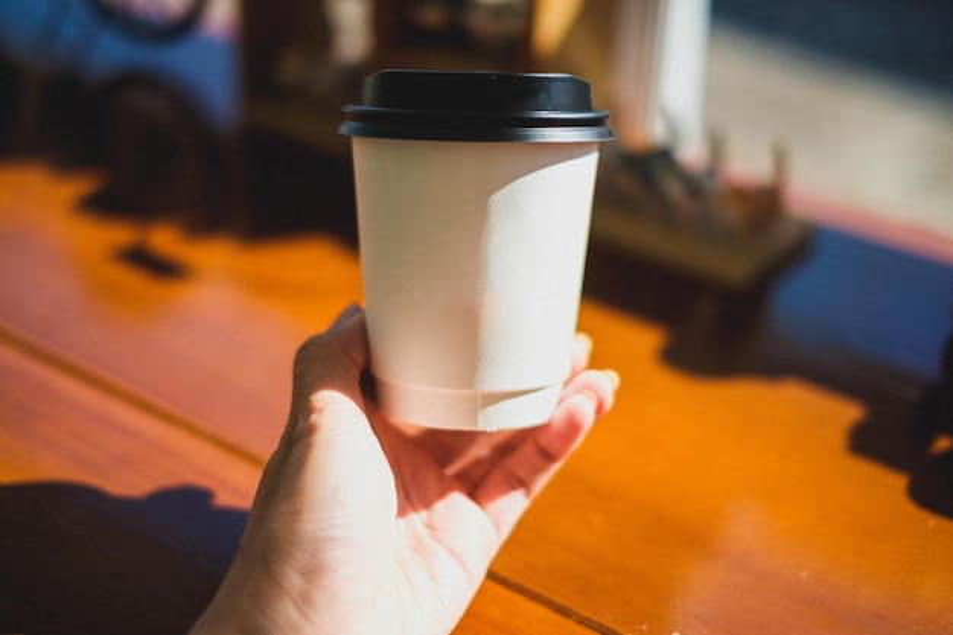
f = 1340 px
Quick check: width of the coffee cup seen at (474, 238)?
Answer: 7.4 cm.
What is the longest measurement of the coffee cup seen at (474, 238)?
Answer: 11.4 cm.
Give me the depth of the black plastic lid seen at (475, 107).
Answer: 40.9 cm.
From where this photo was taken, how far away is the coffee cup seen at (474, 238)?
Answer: 42.6 cm.
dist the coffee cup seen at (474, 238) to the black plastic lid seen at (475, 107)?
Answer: 4.2 cm.
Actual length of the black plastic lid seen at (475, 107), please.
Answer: 8.1 cm.
